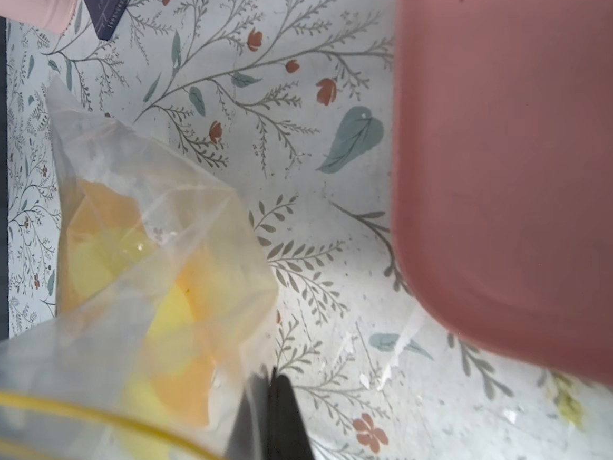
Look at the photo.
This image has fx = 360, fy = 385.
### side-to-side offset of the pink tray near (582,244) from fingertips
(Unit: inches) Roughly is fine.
3 inches to the right

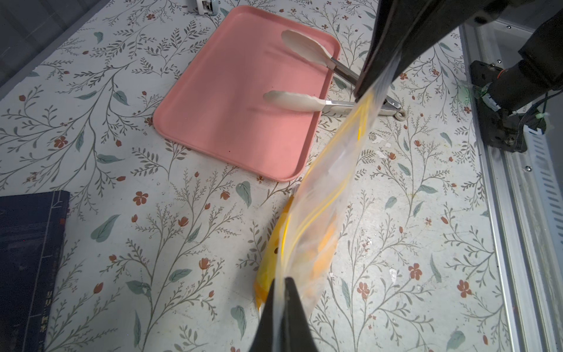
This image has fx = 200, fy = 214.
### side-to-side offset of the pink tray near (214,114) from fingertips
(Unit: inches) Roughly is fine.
4 inches to the left

